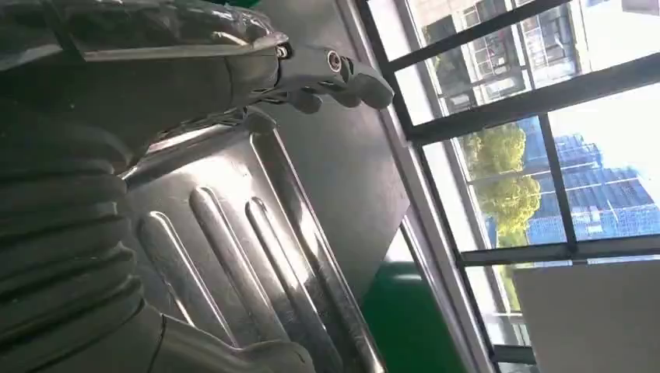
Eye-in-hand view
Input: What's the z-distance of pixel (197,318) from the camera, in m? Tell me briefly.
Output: I'd estimate 0.206 m.
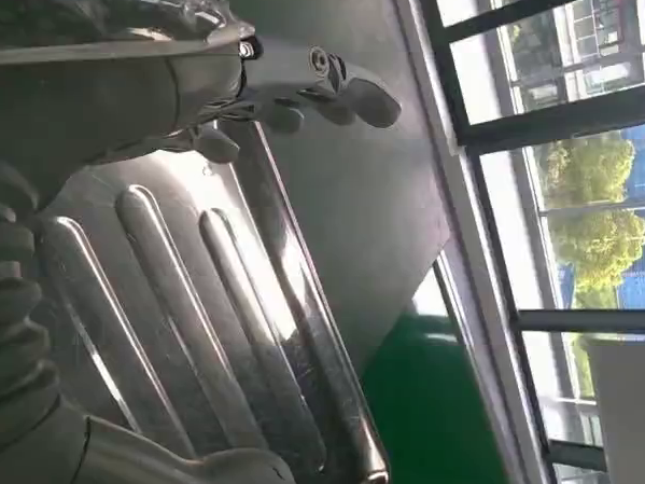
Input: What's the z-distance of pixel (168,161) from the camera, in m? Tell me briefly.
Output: I'd estimate 0.236 m.
